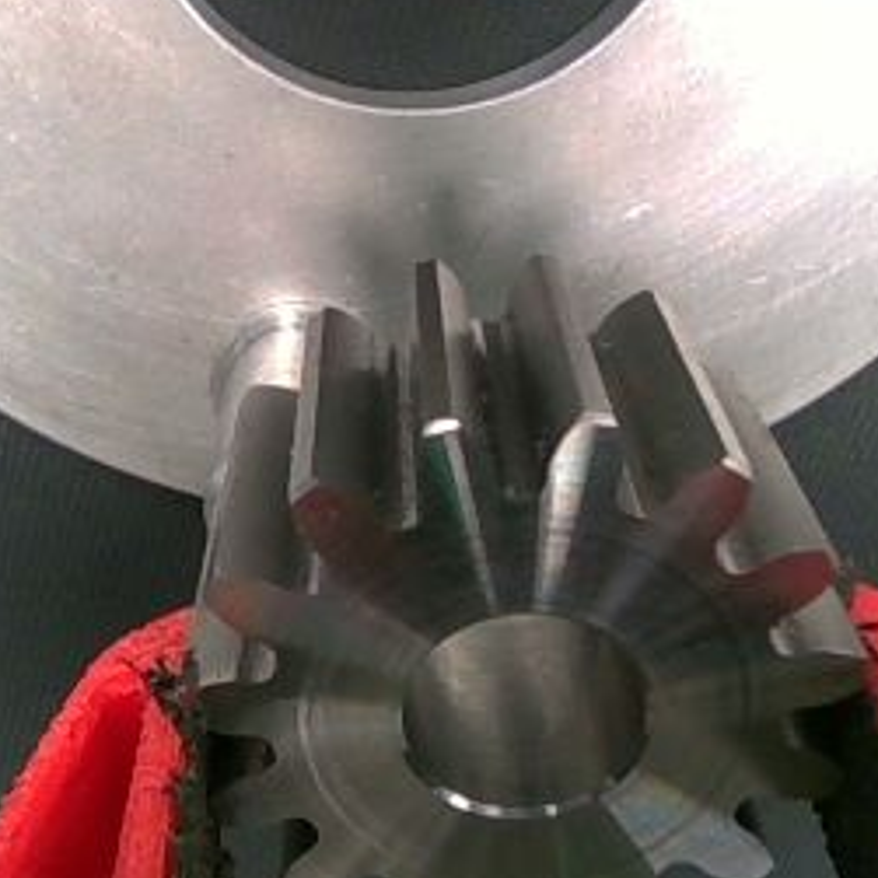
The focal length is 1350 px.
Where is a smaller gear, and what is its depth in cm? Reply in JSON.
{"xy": [526, 620], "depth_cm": 8.1}
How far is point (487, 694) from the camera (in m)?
0.083
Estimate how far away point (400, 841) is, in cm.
8.6
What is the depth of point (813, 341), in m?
0.132
